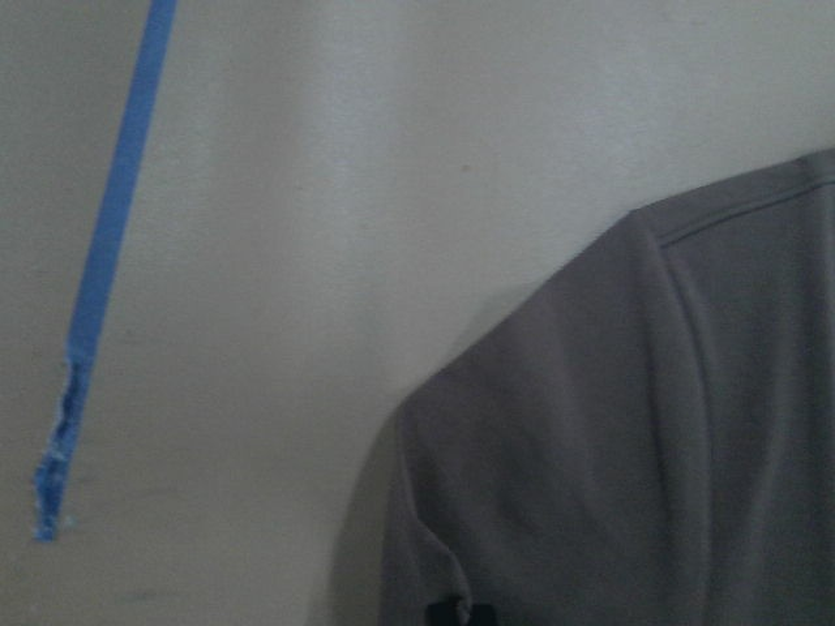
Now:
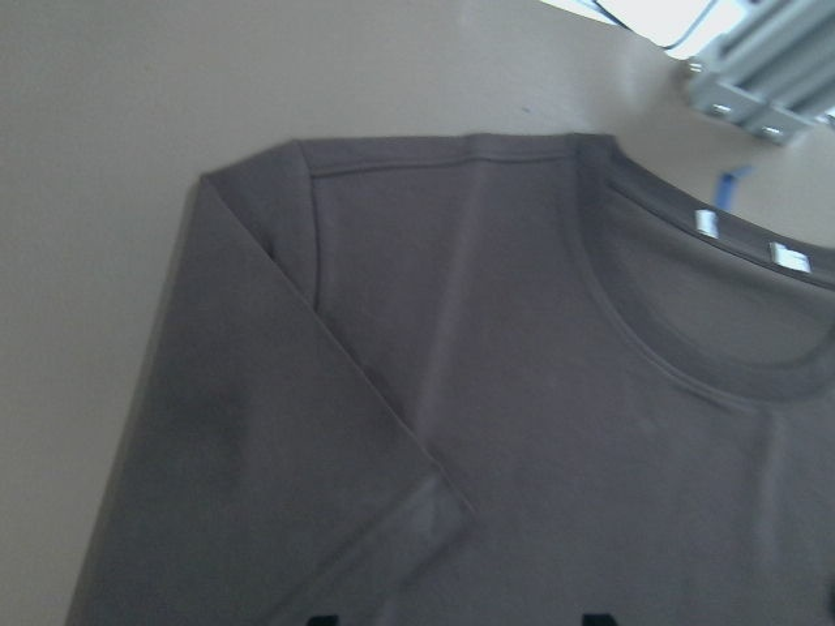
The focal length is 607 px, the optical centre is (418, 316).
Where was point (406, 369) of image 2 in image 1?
[818, 444]
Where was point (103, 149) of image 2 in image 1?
[455, 267]
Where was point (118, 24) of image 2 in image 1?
[428, 125]
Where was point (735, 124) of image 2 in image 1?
out of view
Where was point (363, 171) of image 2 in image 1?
[710, 228]
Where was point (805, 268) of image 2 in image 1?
out of view
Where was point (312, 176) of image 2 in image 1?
[663, 246]
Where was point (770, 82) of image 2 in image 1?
out of view
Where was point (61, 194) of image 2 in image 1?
[431, 327]
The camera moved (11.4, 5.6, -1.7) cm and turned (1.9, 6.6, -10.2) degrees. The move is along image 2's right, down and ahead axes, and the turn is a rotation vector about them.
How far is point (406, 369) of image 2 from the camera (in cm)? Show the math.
Match in image 1: (818, 444)
Lens distortion: small
With the camera's turn undone = (818, 444) rotated by (-1.9, -6.6, 10.2) degrees = (699, 516)
Parallax in x = 699 - 406 = 293 px
Pixels from centre = 699 - 418 = 281 px
Depth = (focal length × move right - pixels from centre × move ahead) / parallax = (607 × 11.4 - 281 × (-1.7)) / 293 = (6919.8 - (-477.7)) / 293 = 7397.5 / 293 = 25.2 cm
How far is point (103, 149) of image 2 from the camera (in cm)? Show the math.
Match in image 1: (455, 267)
Lens distortion: small
With the camera's turn undone = (455, 267) rotated by (-1.9, -6.6, 10.2) degrees = (392, 288)
Parallax in x = 392 - 103 = 289 px
Pixels from centre = 392 - 418 = -26 px
Depth = (focal length × move right - pixels from centre × move ahead) / parallax = (607 × 11.4 - (-26) × (-1.7)) / 289 = (6919.8 - 44.2) / 289 = 6875.6 / 289 = 23.8 cm
